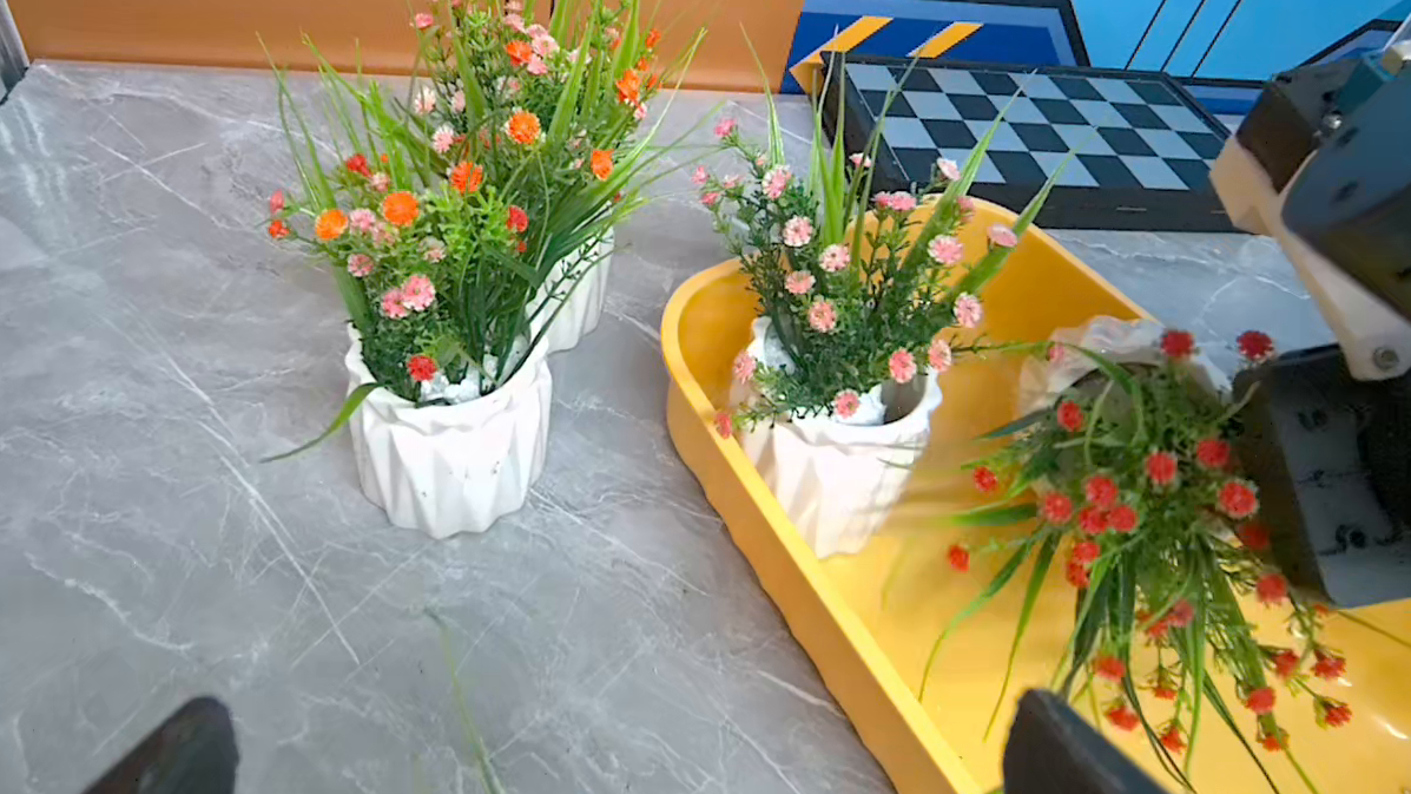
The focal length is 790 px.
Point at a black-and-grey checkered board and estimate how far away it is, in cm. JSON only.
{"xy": [1140, 139], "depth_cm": 59.8}
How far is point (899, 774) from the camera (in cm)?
29.3
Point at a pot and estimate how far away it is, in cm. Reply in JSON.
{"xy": [449, 459], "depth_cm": 31.5}
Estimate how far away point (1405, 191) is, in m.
0.149
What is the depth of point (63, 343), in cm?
40.1
